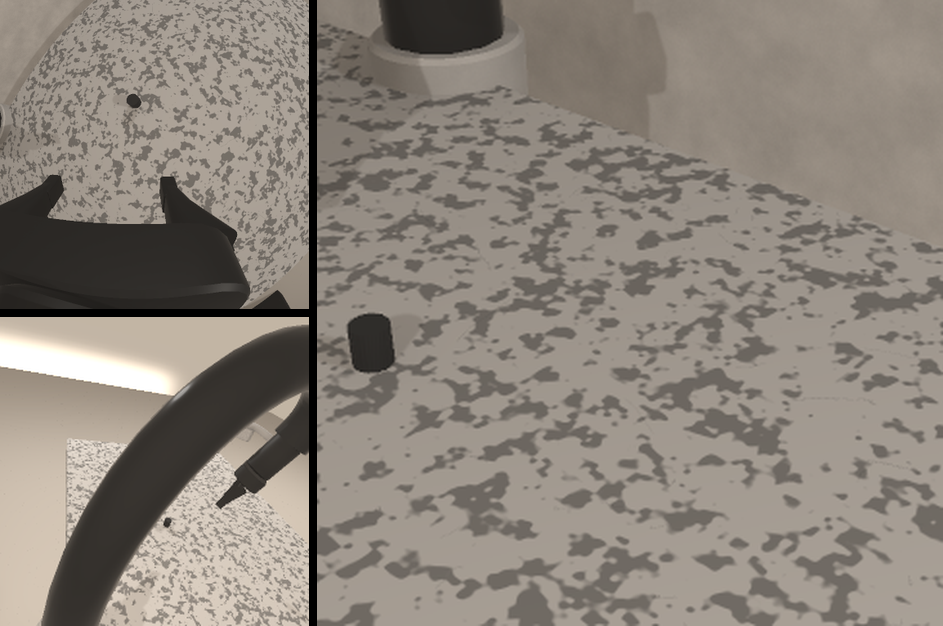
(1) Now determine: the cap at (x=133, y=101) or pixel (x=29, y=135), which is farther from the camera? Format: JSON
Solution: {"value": "pixel (x=29, y=135)"}
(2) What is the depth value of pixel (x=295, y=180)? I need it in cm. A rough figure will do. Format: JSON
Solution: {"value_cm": 21}
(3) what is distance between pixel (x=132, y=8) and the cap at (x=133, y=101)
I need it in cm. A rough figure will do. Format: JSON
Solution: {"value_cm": 18}
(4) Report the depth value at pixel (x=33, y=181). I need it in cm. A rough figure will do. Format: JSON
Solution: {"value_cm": 27}
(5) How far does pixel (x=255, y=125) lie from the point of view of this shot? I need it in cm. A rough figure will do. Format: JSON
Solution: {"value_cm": 22}
